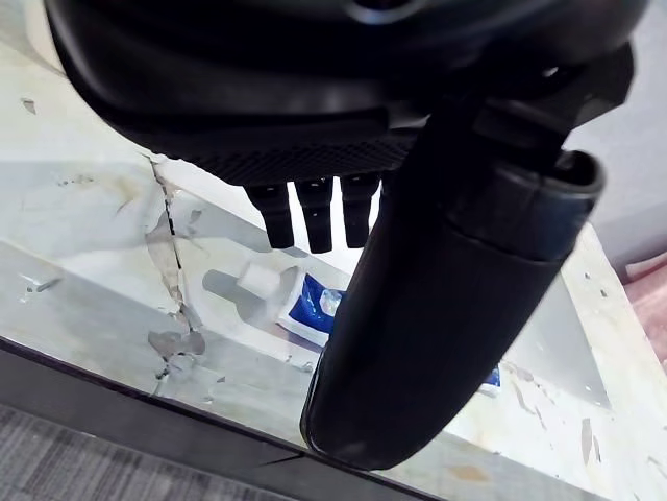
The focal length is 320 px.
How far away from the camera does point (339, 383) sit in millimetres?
68

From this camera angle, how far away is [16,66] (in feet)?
0.628

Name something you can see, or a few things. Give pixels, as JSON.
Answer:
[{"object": "tube", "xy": [318, 308]}]

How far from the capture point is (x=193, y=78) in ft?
0.160

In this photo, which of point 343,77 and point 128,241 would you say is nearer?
point 343,77

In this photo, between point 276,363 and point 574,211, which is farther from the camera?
point 276,363

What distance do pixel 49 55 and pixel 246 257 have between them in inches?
7.26

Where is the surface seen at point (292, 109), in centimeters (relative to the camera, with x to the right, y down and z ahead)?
(-1.0, -2.6, 5.4)

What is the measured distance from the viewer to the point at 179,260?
0.618 ft

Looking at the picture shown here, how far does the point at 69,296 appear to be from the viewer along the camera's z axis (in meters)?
0.170

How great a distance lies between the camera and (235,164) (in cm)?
7.3

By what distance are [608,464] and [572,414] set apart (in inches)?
2.21

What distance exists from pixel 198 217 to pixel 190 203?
0.012m

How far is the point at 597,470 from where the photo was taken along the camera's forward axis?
30.6 centimetres

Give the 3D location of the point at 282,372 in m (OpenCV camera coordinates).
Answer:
(-0.041, 0.068, 0.195)

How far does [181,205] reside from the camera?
20.8cm

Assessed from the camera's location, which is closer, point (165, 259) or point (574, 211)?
point (574, 211)

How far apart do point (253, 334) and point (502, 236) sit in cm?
17.2
